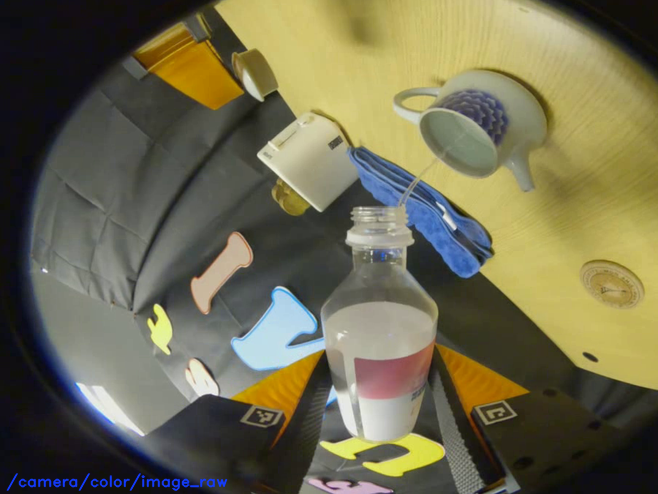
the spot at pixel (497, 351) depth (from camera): 16 inches.
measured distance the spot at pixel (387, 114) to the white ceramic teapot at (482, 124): 9 inches.
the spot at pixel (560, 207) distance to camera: 6 inches.
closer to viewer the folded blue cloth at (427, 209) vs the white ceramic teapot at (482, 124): The white ceramic teapot.
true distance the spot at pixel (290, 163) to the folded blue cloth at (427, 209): 11 inches.
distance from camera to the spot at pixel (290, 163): 18 inches.
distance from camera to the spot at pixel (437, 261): 20 inches.
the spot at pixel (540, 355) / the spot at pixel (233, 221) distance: 37 inches.
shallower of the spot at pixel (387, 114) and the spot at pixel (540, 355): The spot at pixel (387, 114).
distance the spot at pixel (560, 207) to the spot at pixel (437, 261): 15 inches.
